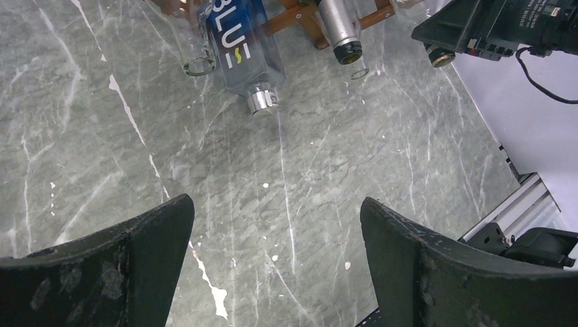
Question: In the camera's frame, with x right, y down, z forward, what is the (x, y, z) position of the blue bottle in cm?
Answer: (-5.0, -13.6, 32.8)

